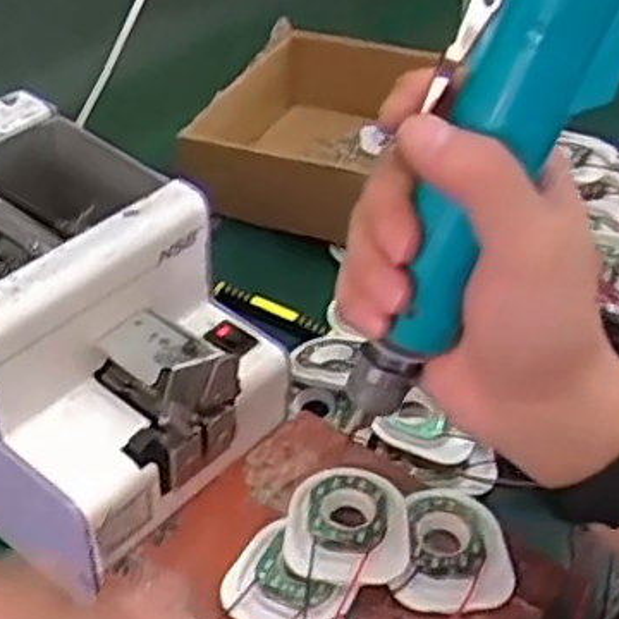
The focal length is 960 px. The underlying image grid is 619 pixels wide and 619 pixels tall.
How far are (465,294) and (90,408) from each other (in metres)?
0.16

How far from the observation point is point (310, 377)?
1.637 feet

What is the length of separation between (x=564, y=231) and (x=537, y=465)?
8.8 cm

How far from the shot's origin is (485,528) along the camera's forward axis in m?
0.40

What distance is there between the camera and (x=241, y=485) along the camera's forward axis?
0.41 metres

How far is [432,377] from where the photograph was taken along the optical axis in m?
0.35

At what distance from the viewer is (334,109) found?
73.0 cm

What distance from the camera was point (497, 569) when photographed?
0.38 meters

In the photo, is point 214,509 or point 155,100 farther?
point 155,100

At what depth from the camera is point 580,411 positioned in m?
0.31

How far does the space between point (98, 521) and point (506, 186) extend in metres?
0.20

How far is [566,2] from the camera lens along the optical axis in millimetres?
280

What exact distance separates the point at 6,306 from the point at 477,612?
21.3cm

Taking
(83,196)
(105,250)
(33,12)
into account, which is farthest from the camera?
(33,12)

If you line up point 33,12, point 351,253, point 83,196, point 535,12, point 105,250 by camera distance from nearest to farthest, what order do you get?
point 535,12 → point 351,253 → point 105,250 → point 83,196 → point 33,12

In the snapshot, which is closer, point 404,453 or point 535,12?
point 535,12

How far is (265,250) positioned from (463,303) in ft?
1.04

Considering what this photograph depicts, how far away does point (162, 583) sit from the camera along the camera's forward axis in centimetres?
37.9

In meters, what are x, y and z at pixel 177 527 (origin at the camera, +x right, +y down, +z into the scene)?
(-0.056, 0.093, 0.400)

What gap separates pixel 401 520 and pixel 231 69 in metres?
0.64

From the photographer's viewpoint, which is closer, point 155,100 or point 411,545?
point 411,545

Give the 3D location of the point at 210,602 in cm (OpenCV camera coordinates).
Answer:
(-3.9, 11.6, 37.1)

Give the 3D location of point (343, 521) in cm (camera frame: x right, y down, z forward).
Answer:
(1.4, 9.1, 40.3)
